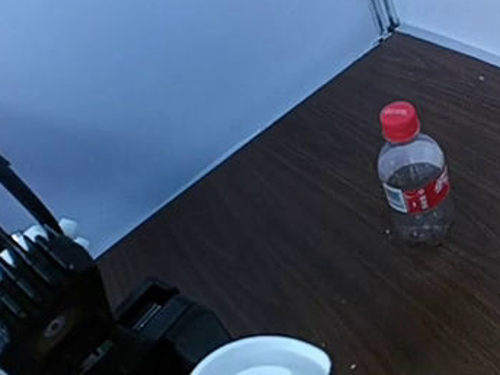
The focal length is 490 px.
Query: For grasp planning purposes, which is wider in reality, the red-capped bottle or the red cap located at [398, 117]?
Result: The red-capped bottle.
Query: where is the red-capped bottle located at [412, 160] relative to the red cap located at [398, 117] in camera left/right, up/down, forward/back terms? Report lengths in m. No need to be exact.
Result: 0.02 metres right / 0.04 metres down / 0.02 metres forward.
